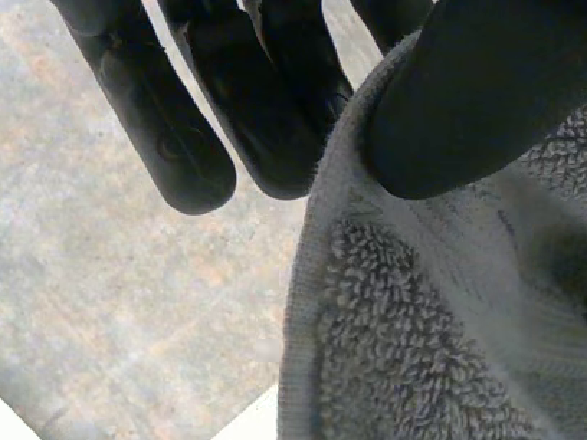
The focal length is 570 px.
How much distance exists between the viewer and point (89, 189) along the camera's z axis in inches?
25.38

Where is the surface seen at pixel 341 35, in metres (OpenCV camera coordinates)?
(0.057, -0.219, 0.660)

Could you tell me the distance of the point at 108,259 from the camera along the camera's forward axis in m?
0.650

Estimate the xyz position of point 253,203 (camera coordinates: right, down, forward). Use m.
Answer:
(-0.044, -0.019, 0.661)

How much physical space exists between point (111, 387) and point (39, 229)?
0.193 m

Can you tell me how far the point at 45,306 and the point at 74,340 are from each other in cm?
4.8

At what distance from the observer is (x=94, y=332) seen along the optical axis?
2.144 feet

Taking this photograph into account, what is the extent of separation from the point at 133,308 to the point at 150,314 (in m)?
0.020

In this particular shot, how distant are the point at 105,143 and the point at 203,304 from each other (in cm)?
21.0

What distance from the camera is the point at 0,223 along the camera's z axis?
63.9cm

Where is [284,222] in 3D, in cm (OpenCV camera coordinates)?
(-1.0, 0.2, 66.5)

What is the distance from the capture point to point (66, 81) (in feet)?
2.087

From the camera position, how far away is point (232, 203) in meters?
0.659

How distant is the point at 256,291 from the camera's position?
66.6 cm

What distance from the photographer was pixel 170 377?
2.175ft

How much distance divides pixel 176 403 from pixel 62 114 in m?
0.347

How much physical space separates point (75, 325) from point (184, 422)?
0.164 metres

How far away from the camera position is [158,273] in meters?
0.656
